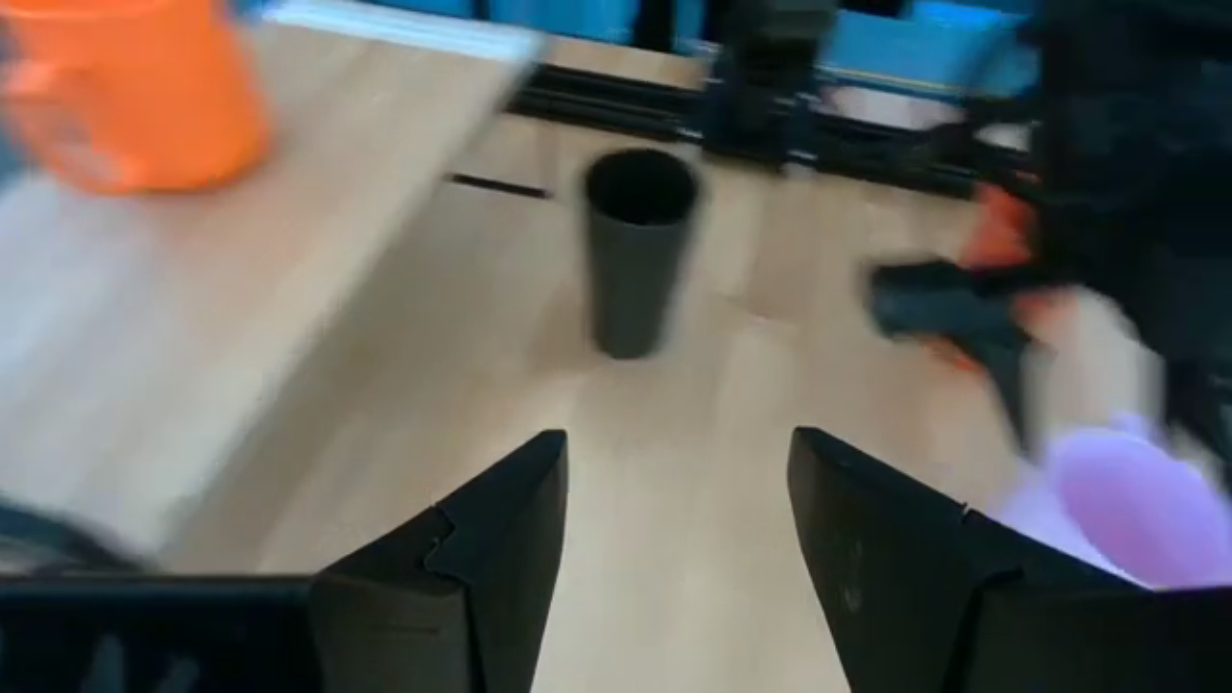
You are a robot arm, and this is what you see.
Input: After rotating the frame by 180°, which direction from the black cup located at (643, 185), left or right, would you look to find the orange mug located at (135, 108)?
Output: right
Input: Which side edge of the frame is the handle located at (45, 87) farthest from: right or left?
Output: right
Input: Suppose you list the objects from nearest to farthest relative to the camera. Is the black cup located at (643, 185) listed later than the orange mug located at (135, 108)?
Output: yes
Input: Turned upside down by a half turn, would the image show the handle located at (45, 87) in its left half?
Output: no
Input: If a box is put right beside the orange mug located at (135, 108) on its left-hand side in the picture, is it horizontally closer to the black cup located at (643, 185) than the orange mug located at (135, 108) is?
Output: no
